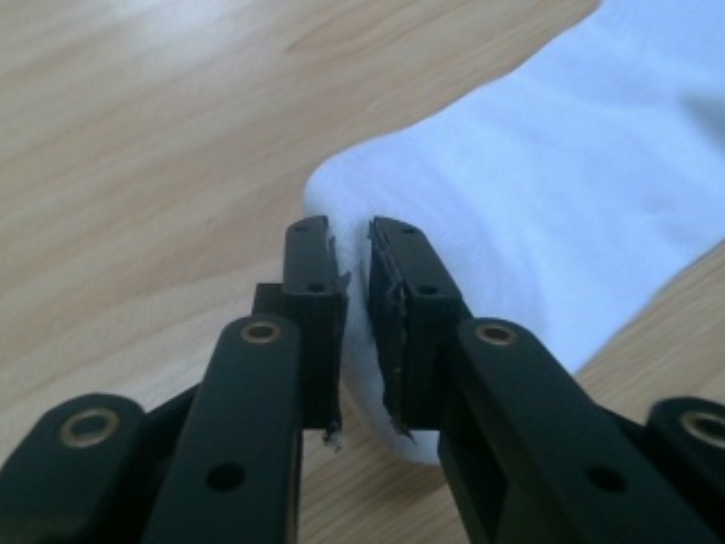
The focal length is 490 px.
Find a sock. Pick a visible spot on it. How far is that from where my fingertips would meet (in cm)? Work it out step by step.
Where the fingertips would meet: pixel (361, 281), depth ≈ 11.2 cm
Sock: pixel (572, 191), depth ≈ 14.4 cm
Forward = object depth − fingertip depth = 14.4 − 11.2 = 3.2 cm
Right of the fingertips ≈ 6.5 cm
Down from the fingertips ≈ -2.6 cm
Distance = √(forward² + right² + down²) = √(3.2² + 6.5² + (-2.6)²) = 7.7 cm
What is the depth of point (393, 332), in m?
0.092
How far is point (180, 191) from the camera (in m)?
0.154
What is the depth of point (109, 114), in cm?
16.5
